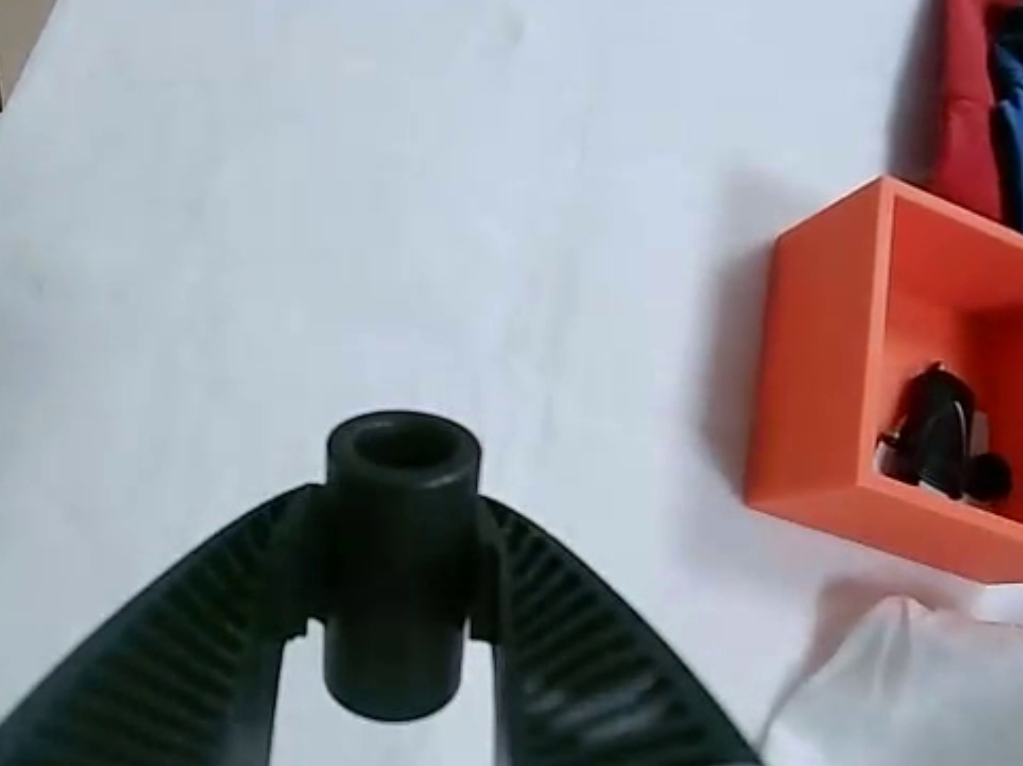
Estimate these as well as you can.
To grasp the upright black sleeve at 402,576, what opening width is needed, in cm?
I'd say 2.1 cm.

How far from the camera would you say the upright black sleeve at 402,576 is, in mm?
About 122 mm from the camera.

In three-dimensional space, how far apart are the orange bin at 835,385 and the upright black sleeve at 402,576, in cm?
roughly 20.4 cm

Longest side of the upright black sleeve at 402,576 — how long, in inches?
Around 1.7 in long.

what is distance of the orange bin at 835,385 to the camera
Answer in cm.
Approximately 28.3 cm.

